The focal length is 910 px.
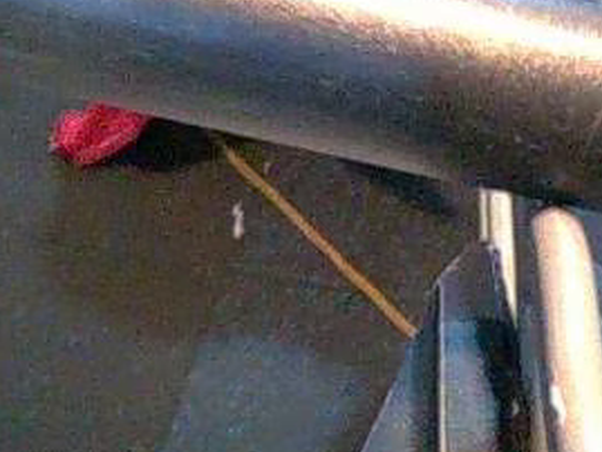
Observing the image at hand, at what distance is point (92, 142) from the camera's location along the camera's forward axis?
1403mm

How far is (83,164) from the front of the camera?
142.9 cm

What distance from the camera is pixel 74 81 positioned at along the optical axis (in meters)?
0.087

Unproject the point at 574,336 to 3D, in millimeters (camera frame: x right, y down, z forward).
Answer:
(21, 9, 69)

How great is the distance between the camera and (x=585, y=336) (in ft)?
0.227

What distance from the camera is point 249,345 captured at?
1.197m

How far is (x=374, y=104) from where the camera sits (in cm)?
7.8

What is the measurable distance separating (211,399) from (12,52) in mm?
1073

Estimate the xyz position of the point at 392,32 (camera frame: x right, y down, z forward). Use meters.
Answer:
(0.008, -0.016, 0.074)

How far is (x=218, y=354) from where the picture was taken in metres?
1.185

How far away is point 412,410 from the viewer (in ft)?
0.268

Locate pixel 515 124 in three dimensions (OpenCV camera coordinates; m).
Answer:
(0.018, -0.008, 0.074)

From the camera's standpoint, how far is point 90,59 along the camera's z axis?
83 mm
